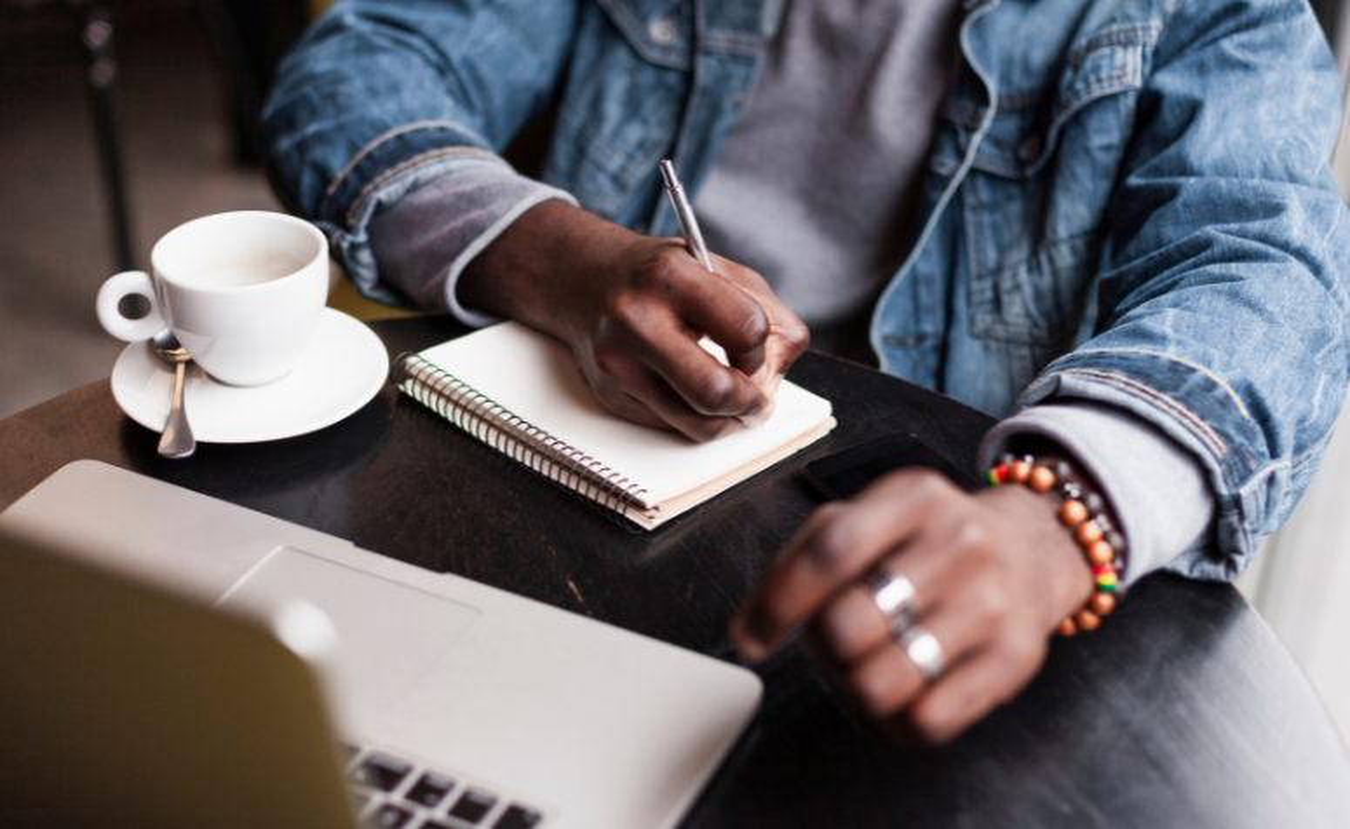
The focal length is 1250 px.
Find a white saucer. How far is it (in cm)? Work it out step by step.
Pixel: (263, 406)
Edges: (117, 403), (385, 371)
Apparent span = √((385 - 117)² + (403 - 371)²) = 270 px
True span ≈ 13.9 cm
Depth = focal length · true span / apparent span = 1250 · 13.9 / 270 = 64.4 cm
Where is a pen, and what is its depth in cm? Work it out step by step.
Pixel: (699, 253)
Edges: (664, 162), (765, 420)
Apparent span = √((765 - 664)² + (420 - 162)²) = 277 px
True span ≈ 14.3 cm
Depth = focal length · true span / apparent span = 1250 · 14.3 / 277 = 64.5 cm
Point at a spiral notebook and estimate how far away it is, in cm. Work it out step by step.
Pixel: (586, 434)
Edges: (394, 375), (809, 444)
Apparent span = √((809 - 394)² + (444 - 375)²) = 421 px
True span ≈ 21.1 cm
Depth = focal length · true span / apparent span = 1250 · 21.1 / 421 = 62.6 cm
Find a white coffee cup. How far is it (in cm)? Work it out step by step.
Pixel: (230, 293)
Edges: (98, 307), (326, 283)
Apparent span = √((326 - 98)² + (307 - 283)²) = 229 px
True span ≈ 11.6 cm
Depth = focal length · true span / apparent span = 1250 · 11.6 / 229 = 63.3 cm
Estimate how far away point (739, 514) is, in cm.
59.6
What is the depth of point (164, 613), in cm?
35.0
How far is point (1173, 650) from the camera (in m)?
0.53
